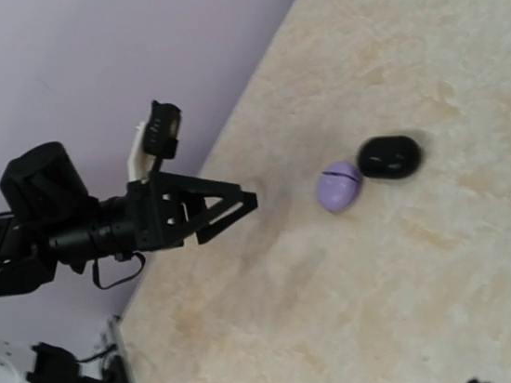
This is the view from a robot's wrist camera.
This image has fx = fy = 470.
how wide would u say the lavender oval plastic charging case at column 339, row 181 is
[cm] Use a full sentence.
The width across the lavender oval plastic charging case at column 339, row 181 works out to 4.9 cm.

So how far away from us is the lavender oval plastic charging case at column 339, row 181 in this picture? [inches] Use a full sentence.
The z-distance from the camera to the lavender oval plastic charging case at column 339, row 181 is 17.3 in.

